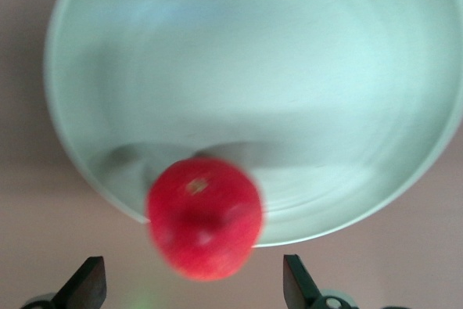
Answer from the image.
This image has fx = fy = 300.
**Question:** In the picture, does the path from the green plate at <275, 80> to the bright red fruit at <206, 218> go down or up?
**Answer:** down

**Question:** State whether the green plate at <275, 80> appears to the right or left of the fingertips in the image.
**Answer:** right

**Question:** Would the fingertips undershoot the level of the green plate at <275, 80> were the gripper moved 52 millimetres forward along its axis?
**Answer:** nope

